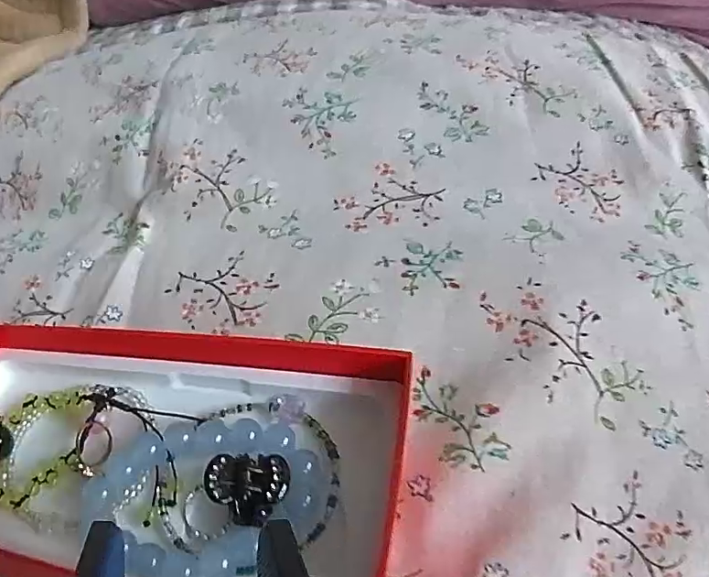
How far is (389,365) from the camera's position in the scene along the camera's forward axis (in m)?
0.186

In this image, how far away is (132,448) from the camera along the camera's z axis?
171mm

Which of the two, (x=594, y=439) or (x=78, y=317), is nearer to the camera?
(x=594, y=439)

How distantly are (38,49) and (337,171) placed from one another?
371 mm

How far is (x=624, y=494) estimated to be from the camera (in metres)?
0.194

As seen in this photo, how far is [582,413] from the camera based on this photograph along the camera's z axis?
219 millimetres

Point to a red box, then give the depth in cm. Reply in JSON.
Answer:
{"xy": [175, 350], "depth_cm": 19.7}

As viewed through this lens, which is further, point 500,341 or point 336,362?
point 500,341

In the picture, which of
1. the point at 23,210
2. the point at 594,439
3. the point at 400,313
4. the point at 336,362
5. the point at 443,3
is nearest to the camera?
the point at 336,362

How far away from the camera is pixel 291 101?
35.0 centimetres

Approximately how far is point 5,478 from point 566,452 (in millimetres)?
218

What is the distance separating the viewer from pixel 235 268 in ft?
0.941

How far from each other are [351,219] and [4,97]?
367mm

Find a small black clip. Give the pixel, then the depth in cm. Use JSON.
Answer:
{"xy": [248, 478], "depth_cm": 15.9}

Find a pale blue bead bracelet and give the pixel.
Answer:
[147, 556]

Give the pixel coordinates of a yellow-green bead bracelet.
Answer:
(37, 483)

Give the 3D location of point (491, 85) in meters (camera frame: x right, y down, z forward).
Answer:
(0.096, -0.134, 0.350)

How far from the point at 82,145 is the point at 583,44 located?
0.384 meters

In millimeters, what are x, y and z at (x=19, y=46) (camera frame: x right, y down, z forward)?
(-314, -268, 466)

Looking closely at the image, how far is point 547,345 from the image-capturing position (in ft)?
0.790

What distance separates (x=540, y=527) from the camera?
187 mm
